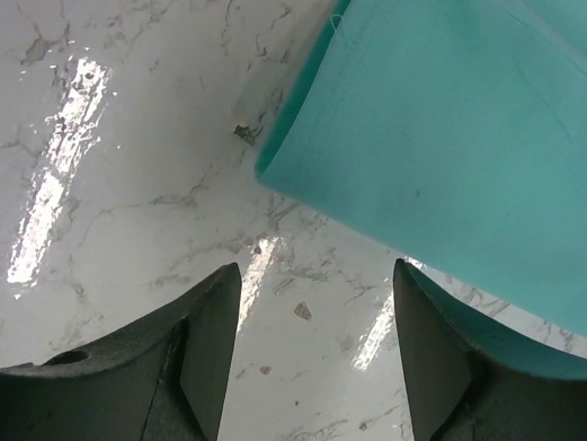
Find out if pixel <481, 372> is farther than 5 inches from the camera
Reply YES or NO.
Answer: NO
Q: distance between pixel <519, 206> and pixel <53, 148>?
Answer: A straight line from pixel <519, 206> to pixel <53, 148> would be 8.2 inches long.
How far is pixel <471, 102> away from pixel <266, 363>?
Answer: The actual distance between pixel <471, 102> and pixel <266, 363> is close to 6.0 inches.
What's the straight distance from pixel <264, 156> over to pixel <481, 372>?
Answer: A straight line from pixel <264, 156> to pixel <481, 372> would be 5.0 inches long.
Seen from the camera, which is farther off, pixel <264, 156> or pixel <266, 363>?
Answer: Of pixel <264, 156> and pixel <266, 363>, the camera is farther from pixel <266, 363>.
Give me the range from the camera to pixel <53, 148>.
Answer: The distance between the lens and pixel <53, 148> is 6.2 inches.
